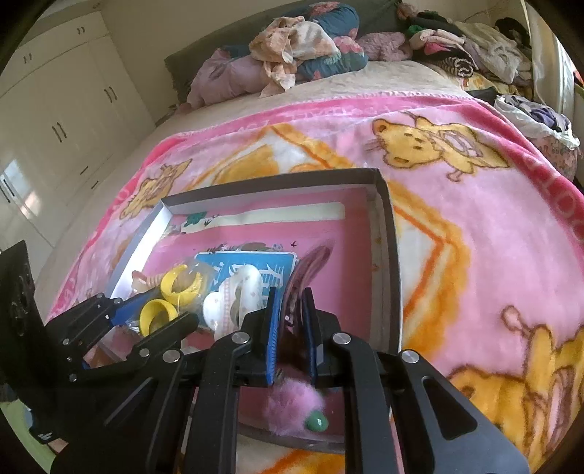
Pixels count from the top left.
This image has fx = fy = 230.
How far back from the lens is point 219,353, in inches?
2.7 inches
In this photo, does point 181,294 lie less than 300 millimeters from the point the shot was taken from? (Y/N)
Y
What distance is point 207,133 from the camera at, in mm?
559 millimeters
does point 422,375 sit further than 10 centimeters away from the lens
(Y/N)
N
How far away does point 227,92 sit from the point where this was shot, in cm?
99.6 centimeters
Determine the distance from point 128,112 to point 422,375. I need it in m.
3.052 meters
